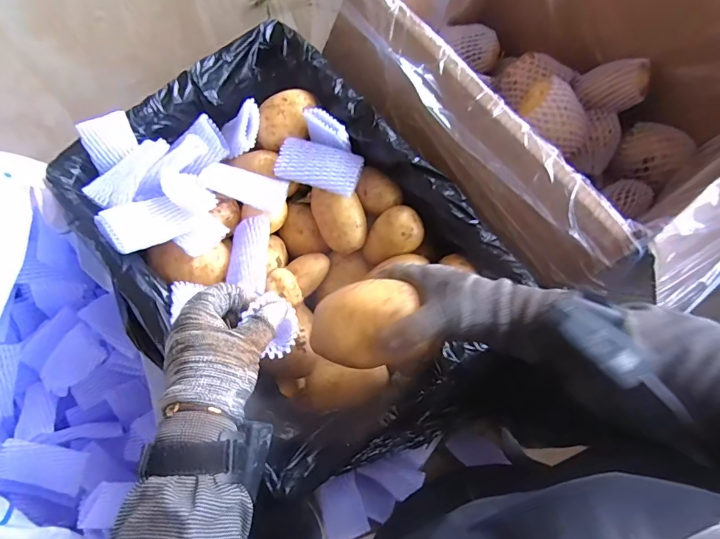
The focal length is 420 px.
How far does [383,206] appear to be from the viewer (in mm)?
544

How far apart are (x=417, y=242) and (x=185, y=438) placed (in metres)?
0.338

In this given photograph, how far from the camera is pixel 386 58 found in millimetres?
499

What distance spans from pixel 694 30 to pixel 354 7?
1.296ft

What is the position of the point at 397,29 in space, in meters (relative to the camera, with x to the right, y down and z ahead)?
(0.041, -0.272, 0.505)

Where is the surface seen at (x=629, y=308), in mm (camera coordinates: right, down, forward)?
(201, 30, 329)

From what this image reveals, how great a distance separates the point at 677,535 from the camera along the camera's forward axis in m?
0.181

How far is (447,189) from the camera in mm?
493

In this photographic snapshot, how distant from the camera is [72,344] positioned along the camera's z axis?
0.554m

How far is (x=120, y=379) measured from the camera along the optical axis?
0.581 meters

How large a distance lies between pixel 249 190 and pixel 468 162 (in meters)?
0.258

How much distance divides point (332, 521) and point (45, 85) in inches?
38.59

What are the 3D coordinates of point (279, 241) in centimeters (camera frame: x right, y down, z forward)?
(-10.9, -3.6, 56.7)

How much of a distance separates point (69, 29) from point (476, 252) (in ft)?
3.240

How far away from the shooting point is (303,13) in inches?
35.88

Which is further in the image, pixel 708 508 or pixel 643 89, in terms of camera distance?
pixel 643 89

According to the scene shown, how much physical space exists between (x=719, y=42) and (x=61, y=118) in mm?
1035

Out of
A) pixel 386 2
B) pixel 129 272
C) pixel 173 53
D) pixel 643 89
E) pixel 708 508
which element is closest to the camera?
pixel 708 508

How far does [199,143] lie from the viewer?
52.6 cm

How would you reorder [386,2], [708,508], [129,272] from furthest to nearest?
[386,2]
[129,272]
[708,508]

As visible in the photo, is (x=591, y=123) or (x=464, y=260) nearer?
(x=464, y=260)

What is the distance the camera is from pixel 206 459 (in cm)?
27.4

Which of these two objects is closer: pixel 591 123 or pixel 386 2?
pixel 386 2
